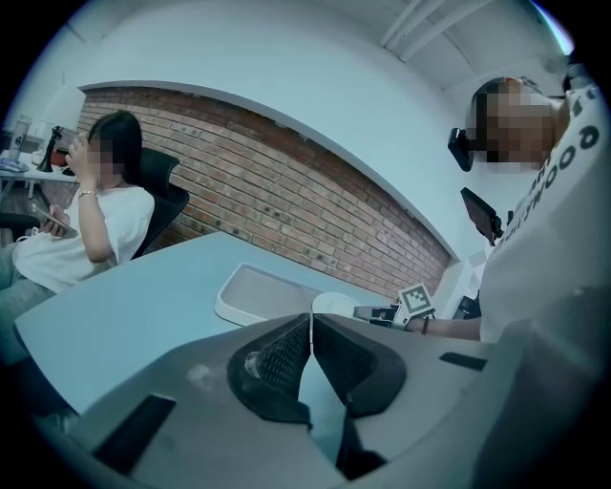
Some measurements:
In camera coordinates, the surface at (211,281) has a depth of twenty-nine centimetres.
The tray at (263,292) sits thirty-four centimetres from the camera.
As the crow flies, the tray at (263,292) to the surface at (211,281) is thirteen centimetres.
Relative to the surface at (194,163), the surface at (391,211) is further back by thirty-five centimetres.
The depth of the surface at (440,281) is one hundred thirty-two centimetres.
